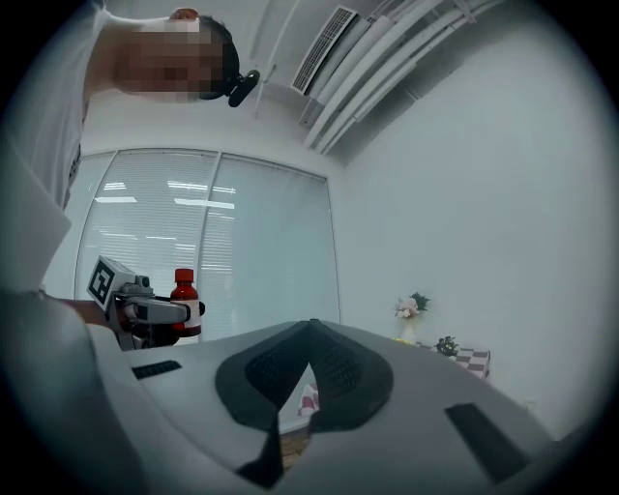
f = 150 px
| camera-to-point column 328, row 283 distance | 1188 millimetres |
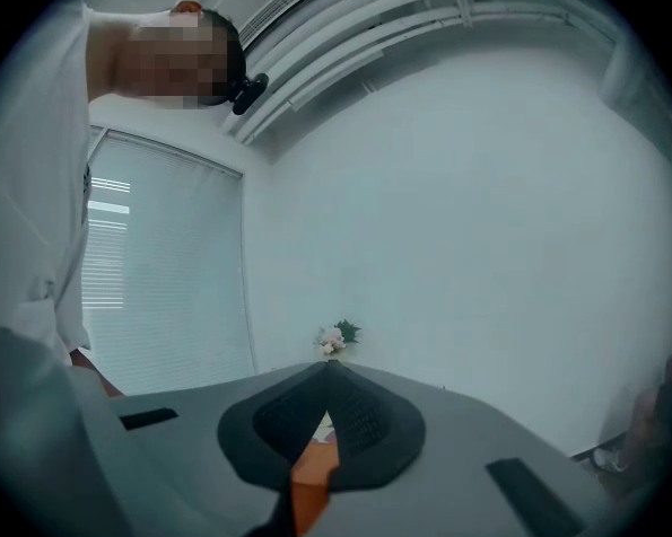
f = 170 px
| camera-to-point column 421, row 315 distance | 718 millimetres |
